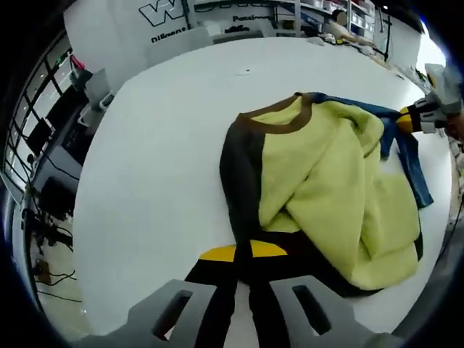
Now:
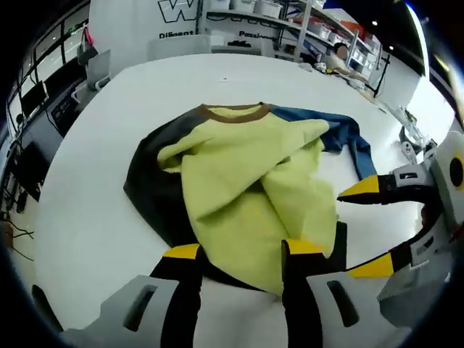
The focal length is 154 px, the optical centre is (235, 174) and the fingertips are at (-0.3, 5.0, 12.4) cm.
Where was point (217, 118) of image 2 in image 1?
[272, 129]
